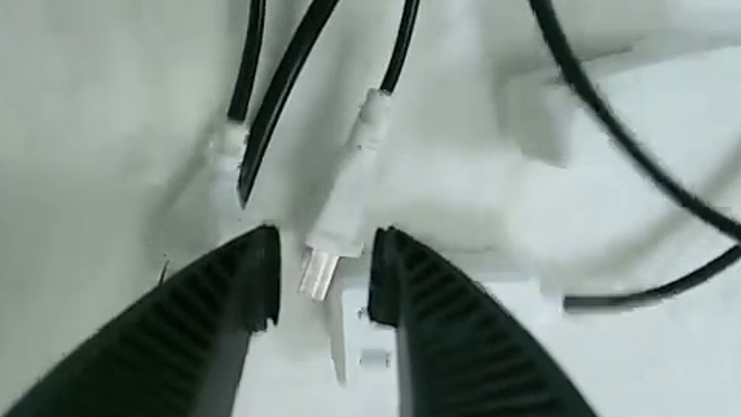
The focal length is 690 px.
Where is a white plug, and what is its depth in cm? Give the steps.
Pixel: (337, 235)
Endpoints: (313, 297), (393, 103)
Size in the image = sqrt((393 - 313)**2 + (297 - 103)**2) = 210 px
Physical size ~ 5.2 cm
Depth = focal length * physical size / size in the image = 690 * 5.2 / 210 = 17.1 cm
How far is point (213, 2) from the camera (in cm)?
16.7
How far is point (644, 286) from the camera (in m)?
0.18
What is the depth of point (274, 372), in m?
0.18
